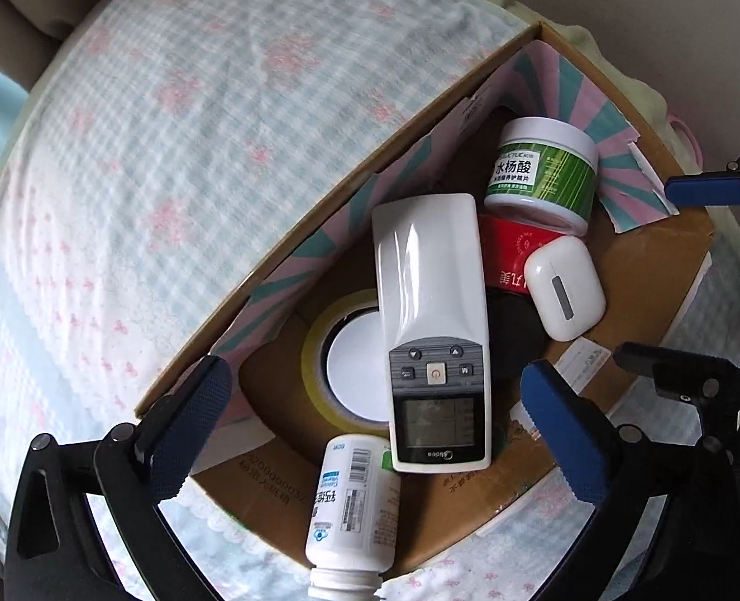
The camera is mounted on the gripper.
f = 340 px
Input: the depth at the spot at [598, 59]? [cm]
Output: 22.0
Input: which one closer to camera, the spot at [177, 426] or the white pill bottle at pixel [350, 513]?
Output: spot at [177, 426]
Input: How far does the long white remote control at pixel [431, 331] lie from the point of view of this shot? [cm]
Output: 17.4
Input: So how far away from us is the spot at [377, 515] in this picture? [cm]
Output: 16.1
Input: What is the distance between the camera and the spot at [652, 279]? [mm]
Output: 156
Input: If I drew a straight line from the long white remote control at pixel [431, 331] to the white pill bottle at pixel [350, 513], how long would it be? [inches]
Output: 4.3
